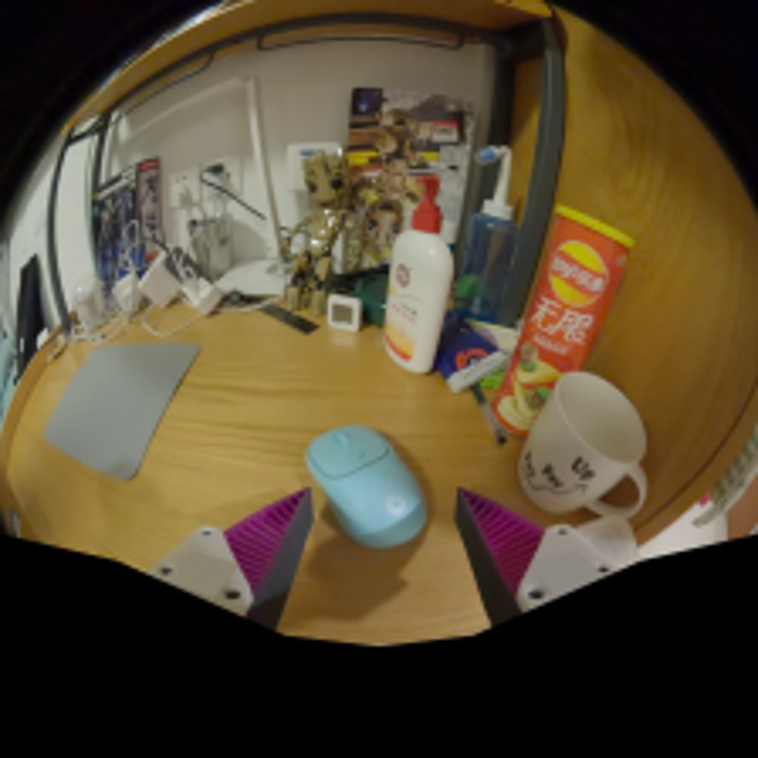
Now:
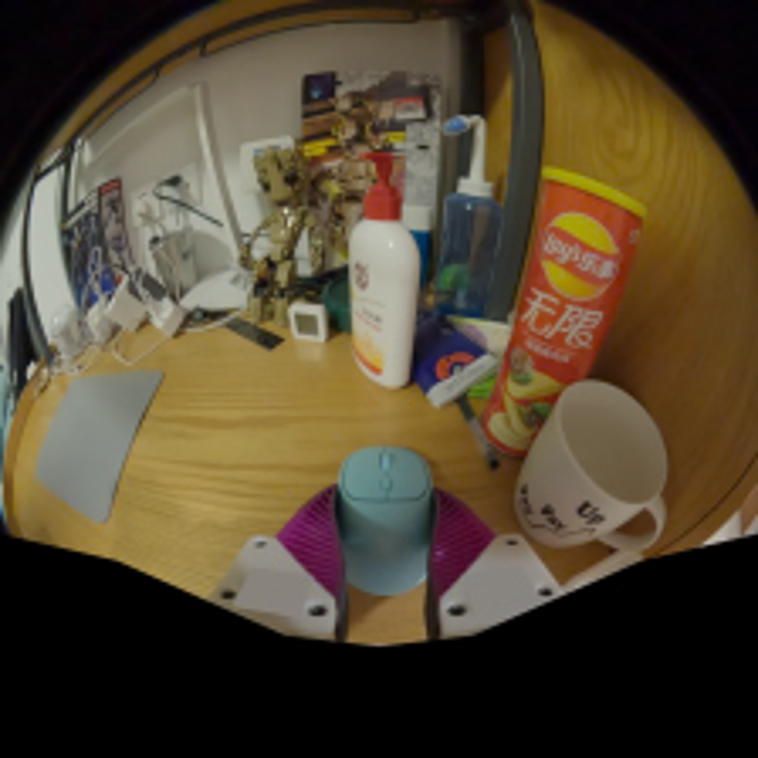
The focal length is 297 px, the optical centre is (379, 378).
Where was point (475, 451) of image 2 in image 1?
[486, 429]
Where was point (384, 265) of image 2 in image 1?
[424, 268]
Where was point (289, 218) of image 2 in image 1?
[329, 218]
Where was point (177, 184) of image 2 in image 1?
[219, 173]
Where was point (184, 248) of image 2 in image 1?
[223, 234]
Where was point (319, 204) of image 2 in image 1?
[357, 209]
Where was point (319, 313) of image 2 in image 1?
[355, 305]
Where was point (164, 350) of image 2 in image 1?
[198, 326]
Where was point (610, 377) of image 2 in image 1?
[599, 371]
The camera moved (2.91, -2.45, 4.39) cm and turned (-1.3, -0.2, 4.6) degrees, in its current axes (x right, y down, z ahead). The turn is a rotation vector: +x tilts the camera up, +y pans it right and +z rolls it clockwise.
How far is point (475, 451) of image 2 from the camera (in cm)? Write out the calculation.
Same point in image 1: (486, 429)
Lens distortion: small
Without the rotation = (486, 429) rotated by (1.3, 0.2, -4.6) degrees = (490, 413)
Disparity in y = 413 − 451 = -38 px
Pixels from centre = 413 − 378 = 35 px
Depth = (focal length × move down − pixels from centre × move ahead) / disparity = (297 × (-2.45) − 35 × 4.39) / (-38) = (-727.65 − 153.65) / (-38) = -881.3 / (-38) = 23.2 cm
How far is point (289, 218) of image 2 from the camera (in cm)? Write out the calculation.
Same point in image 1: (329, 218)
Lens distortion: too large to triangulate
Estimated depth ≈ 33.1 cm
